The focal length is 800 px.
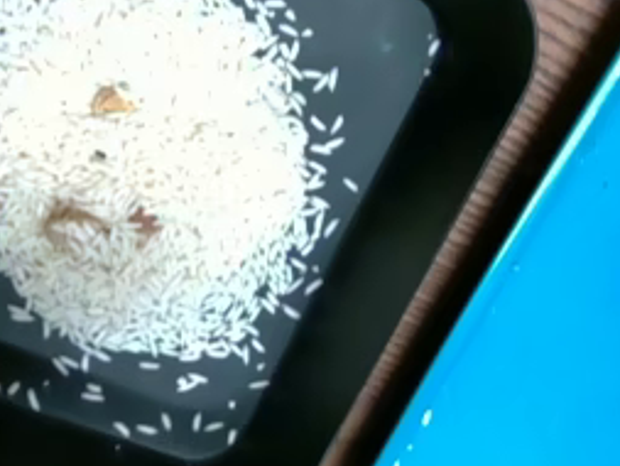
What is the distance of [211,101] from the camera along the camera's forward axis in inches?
8.95

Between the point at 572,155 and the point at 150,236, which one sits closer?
the point at 150,236

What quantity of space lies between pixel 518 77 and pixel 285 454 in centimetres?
13.1

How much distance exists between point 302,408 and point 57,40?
0.430ft

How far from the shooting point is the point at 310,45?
9.18 inches

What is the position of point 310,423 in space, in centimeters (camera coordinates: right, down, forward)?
(-0.1, 5.8, 24.3)

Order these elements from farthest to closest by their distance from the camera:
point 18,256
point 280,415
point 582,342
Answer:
point 582,342 > point 280,415 > point 18,256

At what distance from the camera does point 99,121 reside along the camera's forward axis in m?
0.22

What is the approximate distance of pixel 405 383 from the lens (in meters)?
0.28

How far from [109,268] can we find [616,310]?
173 millimetres

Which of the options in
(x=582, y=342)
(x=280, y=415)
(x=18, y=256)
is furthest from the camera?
(x=582, y=342)

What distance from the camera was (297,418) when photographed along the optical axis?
0.25 meters

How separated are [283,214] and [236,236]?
0.02 meters

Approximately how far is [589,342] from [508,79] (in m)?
0.11

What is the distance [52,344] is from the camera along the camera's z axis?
24.1 cm

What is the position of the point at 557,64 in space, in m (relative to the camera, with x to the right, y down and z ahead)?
(0.077, -0.052, 0.256)

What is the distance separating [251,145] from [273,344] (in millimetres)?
67

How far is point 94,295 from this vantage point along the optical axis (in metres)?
0.24

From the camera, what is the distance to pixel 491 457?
0.29 m

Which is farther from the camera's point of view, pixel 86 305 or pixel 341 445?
pixel 341 445

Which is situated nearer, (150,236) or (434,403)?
(150,236)

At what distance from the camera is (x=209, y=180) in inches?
9.15

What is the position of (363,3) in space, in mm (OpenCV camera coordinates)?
(15, -66, 234)
